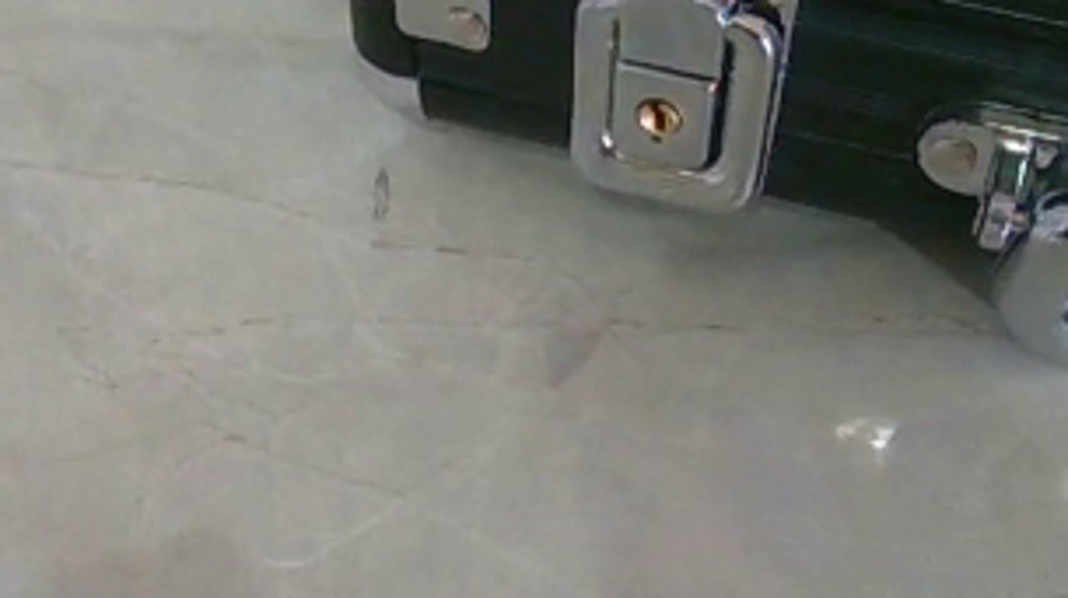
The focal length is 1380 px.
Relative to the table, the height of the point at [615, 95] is 34 mm.
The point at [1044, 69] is 48 mm above the table.
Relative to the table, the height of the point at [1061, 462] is 0 mm.
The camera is 155 mm above the table.
